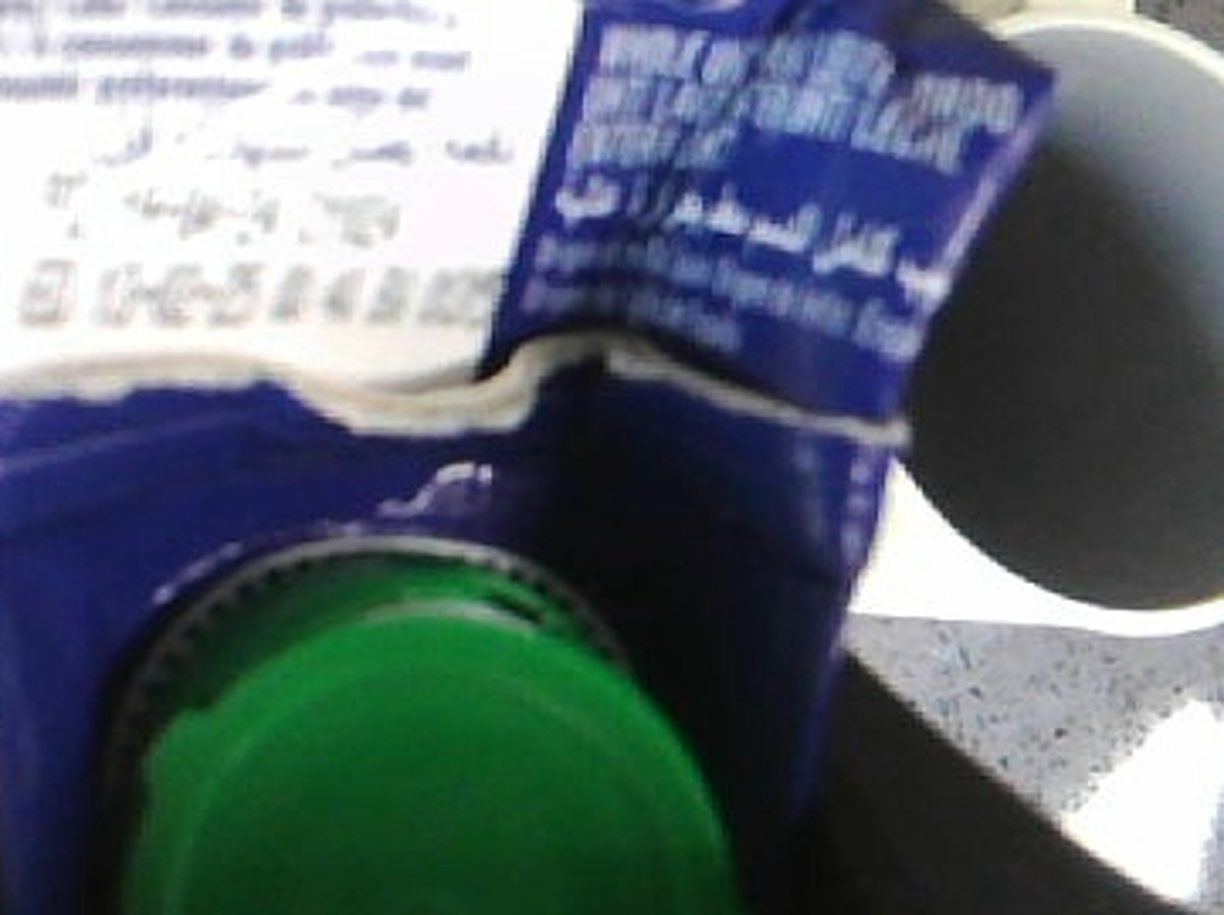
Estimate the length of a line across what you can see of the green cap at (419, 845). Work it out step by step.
Physical size ≈ 2.8 cm
Endpoints: (130, 845), (723, 845)
Apparent size = 723 - 130 = 593 px
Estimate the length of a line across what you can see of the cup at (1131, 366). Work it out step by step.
Physical size ≈ 8.6 cm
Endpoints: (1106, 633), (1165, 26)
Apparent size = √((1165 - 1106)² + (633 - 26)²) = 610 px
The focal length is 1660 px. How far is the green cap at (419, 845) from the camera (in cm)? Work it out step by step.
Distance from the camera = focal length · physical size / apparent size = 1660 · 2.8 / 593 = 7.8 cm
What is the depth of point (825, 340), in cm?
8.1
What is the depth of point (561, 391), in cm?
8.9
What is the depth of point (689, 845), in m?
0.078
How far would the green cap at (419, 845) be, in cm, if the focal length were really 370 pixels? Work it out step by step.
Distance from the camera = focal length · physical size / apparent size = 370 · 2.8 / 593 = 1.7 cm
